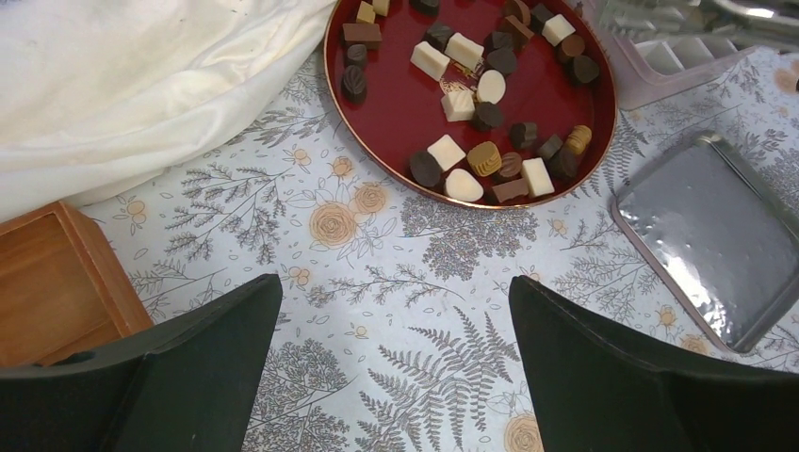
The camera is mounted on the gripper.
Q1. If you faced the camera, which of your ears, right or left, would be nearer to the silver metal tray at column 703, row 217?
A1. left

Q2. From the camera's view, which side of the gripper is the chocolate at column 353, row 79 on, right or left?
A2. left

